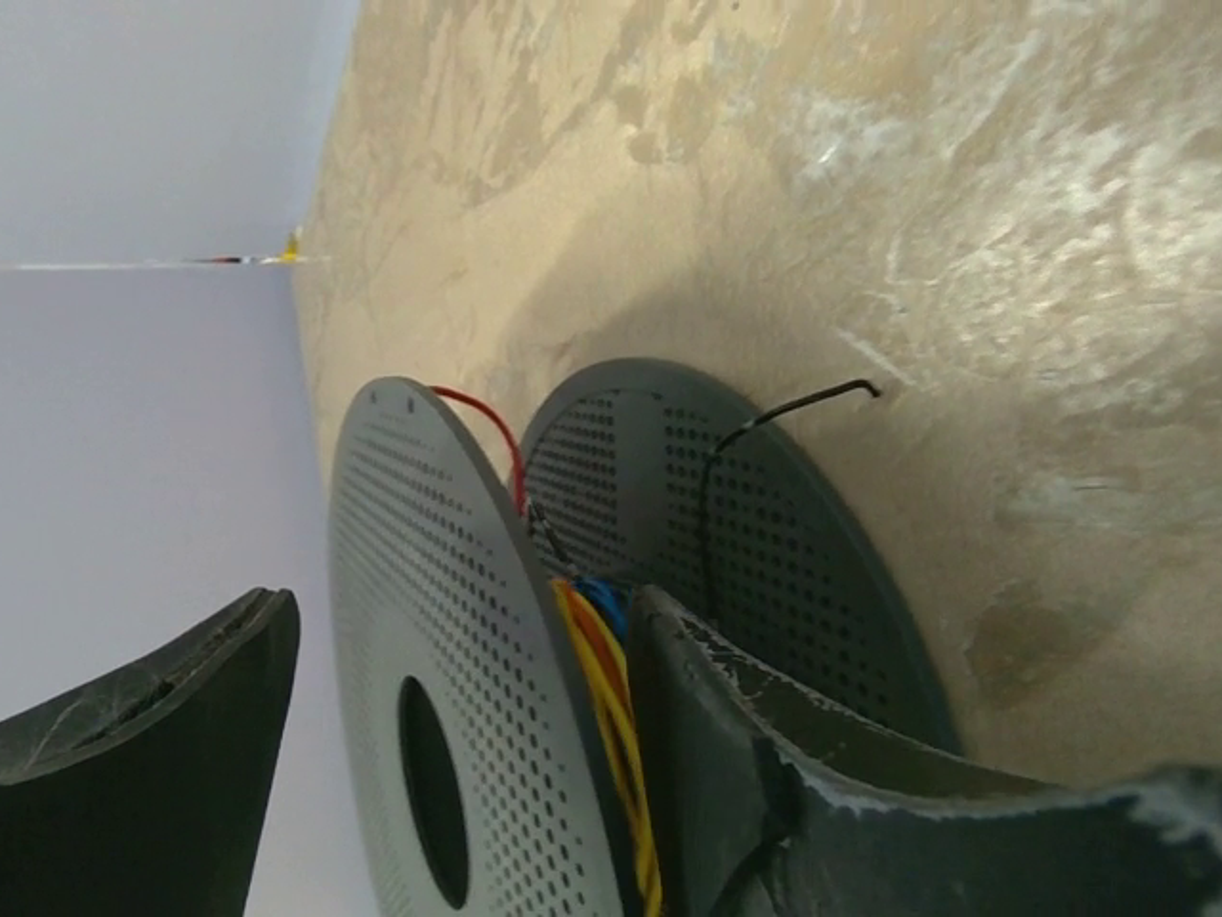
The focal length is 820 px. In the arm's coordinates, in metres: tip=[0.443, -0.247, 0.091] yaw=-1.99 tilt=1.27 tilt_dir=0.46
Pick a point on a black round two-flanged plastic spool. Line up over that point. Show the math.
Black round two-flanged plastic spool: at (634, 419)
Spot straight below the gripper: (469, 603)
Error right in the picture ~ -0.045 m (measured in the arm's xy plane; from this camera angle, the point appears right of the landing spot)
Error up in the picture ~ 0.027 m
Picture right, in the arm's axes = (cos(yaw), sin(yaw)) = (cos(-1.99), sin(-1.99)) = (-0.407, -0.913)
Picture up, in the arm's axes = (-sin(yaw), cos(yaw)) = (0.913, -0.407)
Move = error right * picture right + error up * picture up = -0.045 * (-0.407, -0.913) + 0.027 * (0.913, -0.407) = (0.043, 0.030) m
Goal = tip + move = (0.443, -0.247) + (0.043, 0.030) = (0.486, -0.217) m
Distance to move = sqrt(0.043**2 + 0.030**2) = 0.052 m
Lined up already (within 0.02 m)? 0.052 >= 0.02, so no
